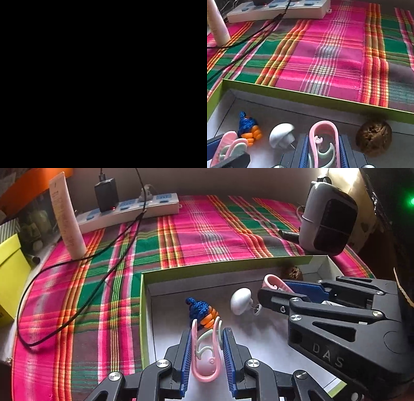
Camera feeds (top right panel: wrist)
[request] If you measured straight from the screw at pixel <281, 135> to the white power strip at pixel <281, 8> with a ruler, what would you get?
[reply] 0.265 metres.
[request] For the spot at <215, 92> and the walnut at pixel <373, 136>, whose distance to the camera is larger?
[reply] The spot at <215, 92>.
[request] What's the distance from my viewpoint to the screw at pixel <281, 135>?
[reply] 0.120 metres.
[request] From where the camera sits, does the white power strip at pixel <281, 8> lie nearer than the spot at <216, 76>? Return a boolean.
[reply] False
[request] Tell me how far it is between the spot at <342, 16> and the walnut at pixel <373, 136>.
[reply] 0.250 metres.
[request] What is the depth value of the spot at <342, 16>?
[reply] 0.289 metres.
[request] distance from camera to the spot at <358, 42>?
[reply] 0.227 metres.
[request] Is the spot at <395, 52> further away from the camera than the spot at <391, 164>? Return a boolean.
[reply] True
